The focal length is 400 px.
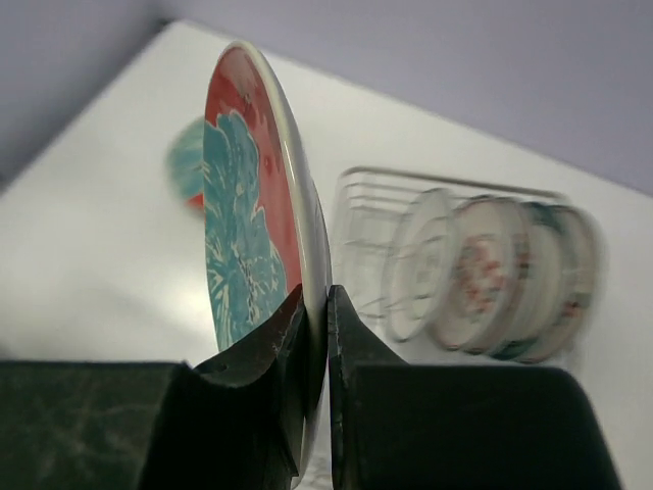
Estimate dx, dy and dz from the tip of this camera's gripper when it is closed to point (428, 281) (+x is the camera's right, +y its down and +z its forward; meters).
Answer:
(0.107, 0.024, 0.288)

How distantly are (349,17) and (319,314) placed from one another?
2.316 ft

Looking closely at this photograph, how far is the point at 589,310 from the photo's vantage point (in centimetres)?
38.8

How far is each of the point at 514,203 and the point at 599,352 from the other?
28.0 cm

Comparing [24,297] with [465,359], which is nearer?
[465,359]

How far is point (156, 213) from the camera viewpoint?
2.212 feet

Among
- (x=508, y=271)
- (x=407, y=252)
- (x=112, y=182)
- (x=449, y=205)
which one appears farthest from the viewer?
(x=112, y=182)

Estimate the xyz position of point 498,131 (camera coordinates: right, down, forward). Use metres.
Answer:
(0.292, -0.199, 0.715)

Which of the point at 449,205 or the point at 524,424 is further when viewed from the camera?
the point at 449,205

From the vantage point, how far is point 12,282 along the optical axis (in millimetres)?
643

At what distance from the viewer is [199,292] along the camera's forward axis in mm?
614

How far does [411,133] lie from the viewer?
0.705m

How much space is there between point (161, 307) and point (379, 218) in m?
0.364

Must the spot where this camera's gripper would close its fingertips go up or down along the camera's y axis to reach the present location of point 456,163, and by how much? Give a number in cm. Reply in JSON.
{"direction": "up", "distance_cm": 15.1}

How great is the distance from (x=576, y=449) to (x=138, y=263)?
69.6 cm

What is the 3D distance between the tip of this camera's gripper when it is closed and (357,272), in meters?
0.464

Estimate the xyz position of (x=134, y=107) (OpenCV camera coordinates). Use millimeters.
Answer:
(-391, -261, 771)

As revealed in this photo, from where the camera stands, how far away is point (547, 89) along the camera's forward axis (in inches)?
23.72

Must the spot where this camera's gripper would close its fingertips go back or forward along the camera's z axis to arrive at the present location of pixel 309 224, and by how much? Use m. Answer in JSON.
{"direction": "back", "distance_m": 0.025}

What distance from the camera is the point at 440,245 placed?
0.434 meters

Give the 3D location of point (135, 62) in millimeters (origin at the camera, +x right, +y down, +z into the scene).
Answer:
(-415, -371, 821)

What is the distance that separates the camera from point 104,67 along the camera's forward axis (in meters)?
0.806

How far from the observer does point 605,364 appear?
0.535m

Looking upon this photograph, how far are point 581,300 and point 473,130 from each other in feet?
1.322

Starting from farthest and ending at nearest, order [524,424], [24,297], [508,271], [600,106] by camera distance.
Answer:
[24,297] > [600,106] > [508,271] > [524,424]

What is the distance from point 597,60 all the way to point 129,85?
814 millimetres
